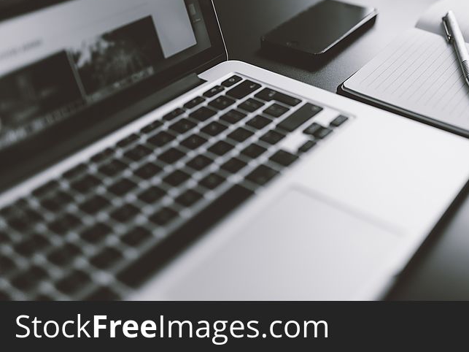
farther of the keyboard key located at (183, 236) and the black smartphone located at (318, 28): the black smartphone
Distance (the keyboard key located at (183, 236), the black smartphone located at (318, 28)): 11 inches
